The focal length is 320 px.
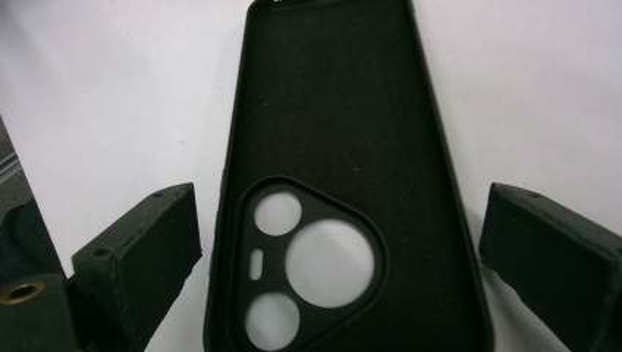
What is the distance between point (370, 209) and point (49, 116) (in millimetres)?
169

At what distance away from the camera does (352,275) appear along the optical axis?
102 mm

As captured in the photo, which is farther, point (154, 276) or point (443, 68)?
point (443, 68)

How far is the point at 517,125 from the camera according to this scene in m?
0.115

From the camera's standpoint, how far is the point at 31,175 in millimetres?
147

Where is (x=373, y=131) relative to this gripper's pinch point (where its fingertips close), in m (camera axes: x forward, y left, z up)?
(0.012, -0.016, 0.024)

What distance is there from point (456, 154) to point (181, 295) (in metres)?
0.108

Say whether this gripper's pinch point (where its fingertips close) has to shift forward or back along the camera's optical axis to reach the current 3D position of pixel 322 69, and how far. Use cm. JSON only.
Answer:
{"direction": "forward", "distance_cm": 3.1}

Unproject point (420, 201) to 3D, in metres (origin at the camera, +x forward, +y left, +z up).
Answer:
(0.108, -0.038, -0.009)

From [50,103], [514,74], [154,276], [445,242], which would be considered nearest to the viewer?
[154,276]

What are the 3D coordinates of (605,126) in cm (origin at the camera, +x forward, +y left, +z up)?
(10.9, -10.2, 1.7)

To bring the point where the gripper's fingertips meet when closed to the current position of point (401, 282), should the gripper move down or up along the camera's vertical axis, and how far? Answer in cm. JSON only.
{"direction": "down", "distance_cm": 2.6}

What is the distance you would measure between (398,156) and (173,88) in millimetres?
112

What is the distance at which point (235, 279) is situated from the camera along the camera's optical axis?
10.7 cm

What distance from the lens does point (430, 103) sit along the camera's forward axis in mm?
125

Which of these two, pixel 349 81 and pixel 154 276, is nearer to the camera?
pixel 154 276

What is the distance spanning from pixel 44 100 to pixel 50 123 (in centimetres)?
2.0

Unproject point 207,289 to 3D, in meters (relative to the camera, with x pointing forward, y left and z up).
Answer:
(0.108, 0.035, -0.039)

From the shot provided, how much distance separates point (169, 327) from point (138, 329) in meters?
0.049

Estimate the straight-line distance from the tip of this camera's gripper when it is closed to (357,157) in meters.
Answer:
0.018

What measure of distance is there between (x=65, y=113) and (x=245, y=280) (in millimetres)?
135

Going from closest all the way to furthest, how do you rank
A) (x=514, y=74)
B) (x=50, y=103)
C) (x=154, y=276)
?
1. (x=154, y=276)
2. (x=514, y=74)
3. (x=50, y=103)

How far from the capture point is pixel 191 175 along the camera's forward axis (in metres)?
0.131

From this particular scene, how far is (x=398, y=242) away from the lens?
0.104 m

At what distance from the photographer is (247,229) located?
114mm

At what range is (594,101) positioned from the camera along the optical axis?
4.48 inches

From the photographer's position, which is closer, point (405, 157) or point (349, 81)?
point (405, 157)
